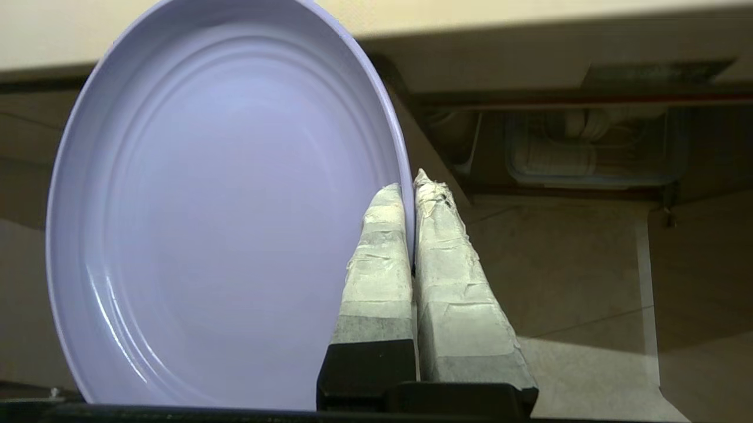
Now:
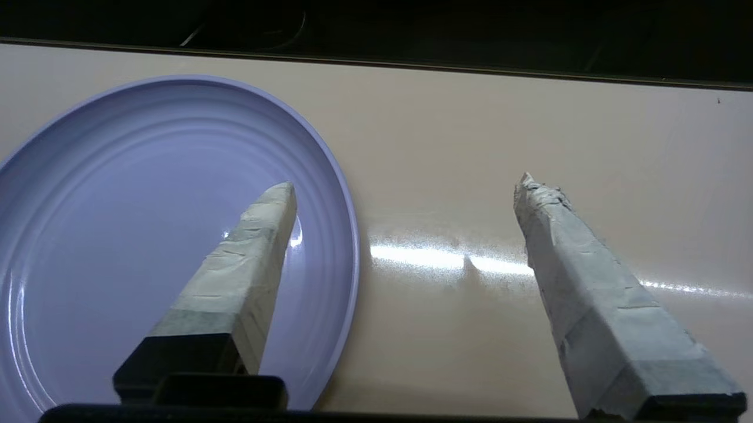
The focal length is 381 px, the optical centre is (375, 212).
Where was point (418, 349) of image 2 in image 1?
out of view
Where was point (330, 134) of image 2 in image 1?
out of view
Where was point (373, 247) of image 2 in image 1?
out of view
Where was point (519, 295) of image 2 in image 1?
out of view
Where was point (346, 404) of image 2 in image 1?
out of view
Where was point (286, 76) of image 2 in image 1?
out of view
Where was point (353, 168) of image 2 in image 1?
out of view
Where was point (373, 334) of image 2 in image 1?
out of view
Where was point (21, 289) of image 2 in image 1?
out of view
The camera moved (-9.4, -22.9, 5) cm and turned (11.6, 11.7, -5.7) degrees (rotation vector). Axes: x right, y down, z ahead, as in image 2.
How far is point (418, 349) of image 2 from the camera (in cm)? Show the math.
Same point in image 1: out of view, so can't triangulate
Depth ≈ 17.5 cm
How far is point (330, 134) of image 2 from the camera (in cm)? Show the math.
Same point in image 1: out of view, so can't triangulate
Depth ≈ 21.1 cm
